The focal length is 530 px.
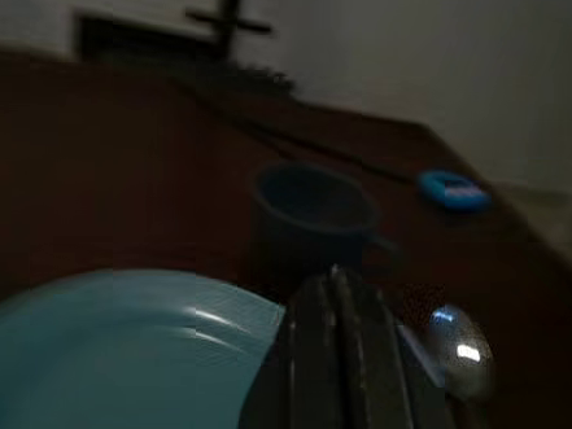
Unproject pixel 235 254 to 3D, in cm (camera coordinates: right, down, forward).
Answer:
(-3.8, 3.0, 38.6)

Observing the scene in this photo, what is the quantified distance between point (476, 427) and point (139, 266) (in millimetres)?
228

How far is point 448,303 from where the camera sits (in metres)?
0.41

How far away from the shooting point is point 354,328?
0.271ft

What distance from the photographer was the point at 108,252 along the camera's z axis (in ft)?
1.14

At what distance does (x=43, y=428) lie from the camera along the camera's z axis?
229 mm

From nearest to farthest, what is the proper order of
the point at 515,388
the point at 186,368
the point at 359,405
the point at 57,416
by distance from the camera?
the point at 359,405 < the point at 57,416 < the point at 186,368 < the point at 515,388

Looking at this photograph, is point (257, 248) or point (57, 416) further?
point (257, 248)

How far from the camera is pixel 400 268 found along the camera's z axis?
43.5 cm

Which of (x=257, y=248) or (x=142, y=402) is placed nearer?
(x=142, y=402)

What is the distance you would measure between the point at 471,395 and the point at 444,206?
0.28 metres

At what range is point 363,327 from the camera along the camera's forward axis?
0.272 feet

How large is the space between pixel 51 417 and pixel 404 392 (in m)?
0.21

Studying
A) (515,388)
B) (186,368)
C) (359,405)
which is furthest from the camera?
(515,388)

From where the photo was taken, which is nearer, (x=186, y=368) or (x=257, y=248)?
(x=186, y=368)

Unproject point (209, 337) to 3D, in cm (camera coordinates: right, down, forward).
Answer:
(-4.4, 7.0, 30.0)

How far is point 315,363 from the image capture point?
0.258 feet

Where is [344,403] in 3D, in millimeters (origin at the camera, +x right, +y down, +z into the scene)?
(8, 27, 74)

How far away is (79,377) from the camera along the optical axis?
256 mm

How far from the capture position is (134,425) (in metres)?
0.24

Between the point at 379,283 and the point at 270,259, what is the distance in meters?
0.10

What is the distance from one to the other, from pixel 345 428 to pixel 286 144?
0.53 metres

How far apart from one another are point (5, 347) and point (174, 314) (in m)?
0.09
